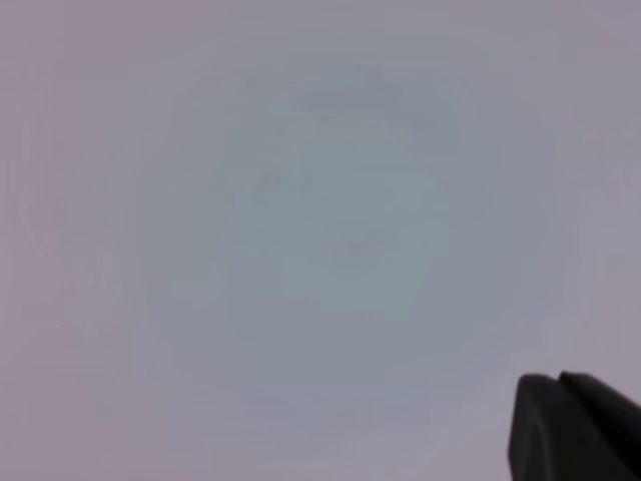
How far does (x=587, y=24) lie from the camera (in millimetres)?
337

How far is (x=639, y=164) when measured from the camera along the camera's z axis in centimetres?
34.0

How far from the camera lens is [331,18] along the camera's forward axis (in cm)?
33.9

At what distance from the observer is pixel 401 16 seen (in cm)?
33.9

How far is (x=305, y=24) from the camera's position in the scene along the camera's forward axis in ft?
1.11
